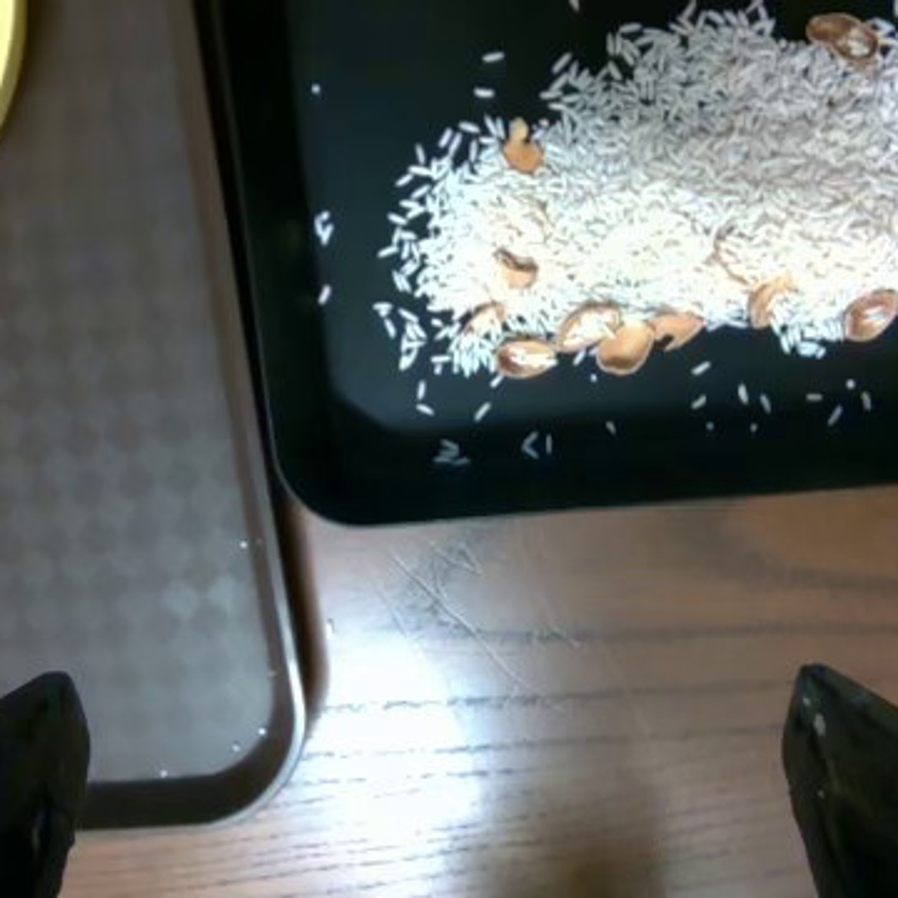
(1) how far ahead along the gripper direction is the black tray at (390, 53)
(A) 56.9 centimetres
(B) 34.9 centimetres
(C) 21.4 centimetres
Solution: C
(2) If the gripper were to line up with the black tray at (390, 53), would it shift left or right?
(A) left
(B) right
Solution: A
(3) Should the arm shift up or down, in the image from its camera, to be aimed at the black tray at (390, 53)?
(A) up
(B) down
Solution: A
